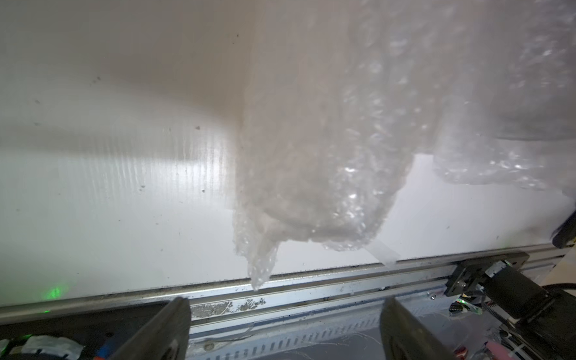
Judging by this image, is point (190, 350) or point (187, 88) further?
point (190, 350)

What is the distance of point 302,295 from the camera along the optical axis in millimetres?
254

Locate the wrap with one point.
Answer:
[312,160]

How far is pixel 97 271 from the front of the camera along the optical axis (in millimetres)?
162

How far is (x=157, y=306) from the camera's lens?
189mm

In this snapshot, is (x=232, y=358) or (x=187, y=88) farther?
(x=232, y=358)

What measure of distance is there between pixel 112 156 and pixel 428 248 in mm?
361

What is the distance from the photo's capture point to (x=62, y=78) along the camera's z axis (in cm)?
11.1

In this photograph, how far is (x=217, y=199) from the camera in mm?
169

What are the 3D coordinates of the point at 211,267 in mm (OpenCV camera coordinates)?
(-70, 75, 197)

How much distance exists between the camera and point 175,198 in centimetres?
15.8

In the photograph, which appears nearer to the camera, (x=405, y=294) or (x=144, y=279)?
(x=144, y=279)

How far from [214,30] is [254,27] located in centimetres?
2.3

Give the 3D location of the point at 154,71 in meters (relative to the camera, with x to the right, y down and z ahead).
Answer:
(-0.075, -0.057, 0.122)

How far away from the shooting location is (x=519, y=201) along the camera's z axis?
1.072 feet

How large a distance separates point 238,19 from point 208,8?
16 millimetres

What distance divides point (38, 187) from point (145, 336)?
12.6 centimetres

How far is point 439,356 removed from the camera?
6.3 centimetres
